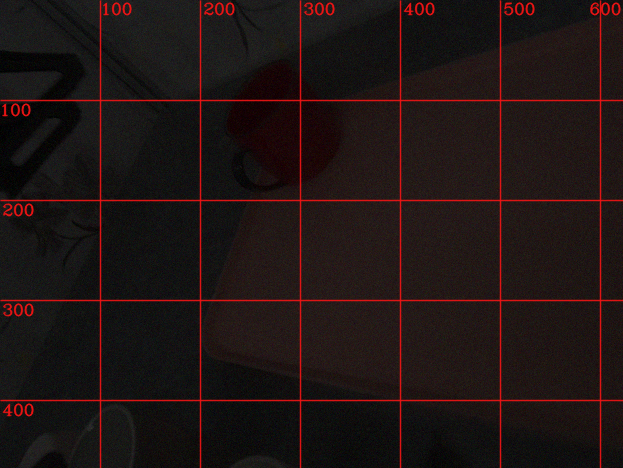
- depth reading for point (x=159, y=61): 80.3 centimetres
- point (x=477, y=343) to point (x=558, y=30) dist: 22.6 centimetres
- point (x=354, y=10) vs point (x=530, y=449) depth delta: 34.6 centimetres
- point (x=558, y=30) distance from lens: 37.1 centimetres
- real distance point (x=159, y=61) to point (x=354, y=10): 37.6 centimetres
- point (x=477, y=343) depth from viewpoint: 30.9 centimetres
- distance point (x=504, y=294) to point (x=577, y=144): 10.5 centimetres
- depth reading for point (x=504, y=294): 31.3 centimetres
